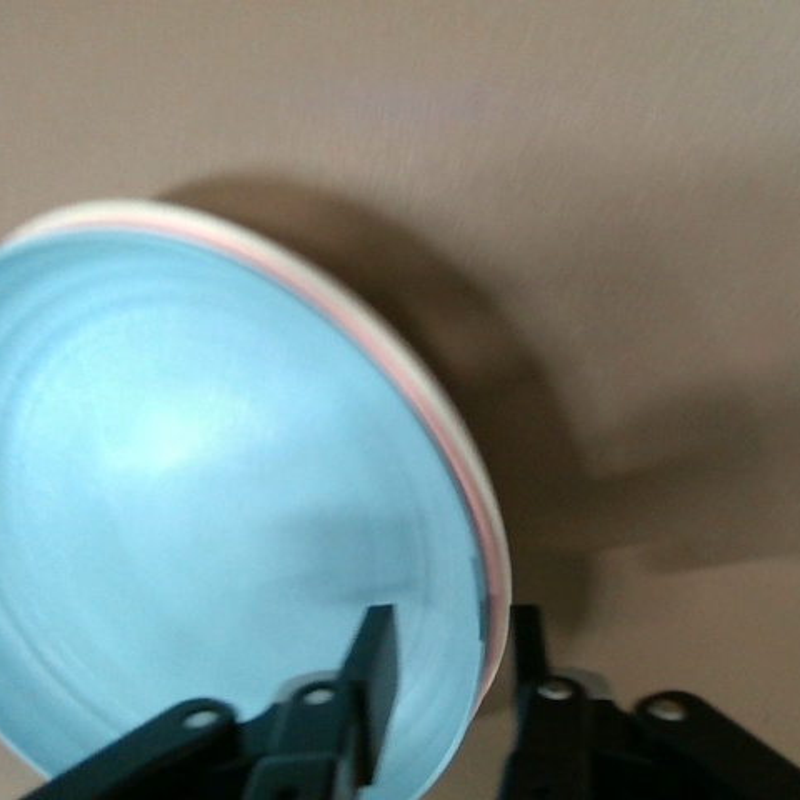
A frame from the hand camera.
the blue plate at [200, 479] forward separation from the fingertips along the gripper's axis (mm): 25
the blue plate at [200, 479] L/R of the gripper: left
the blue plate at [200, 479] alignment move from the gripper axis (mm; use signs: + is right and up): (-74, 35)
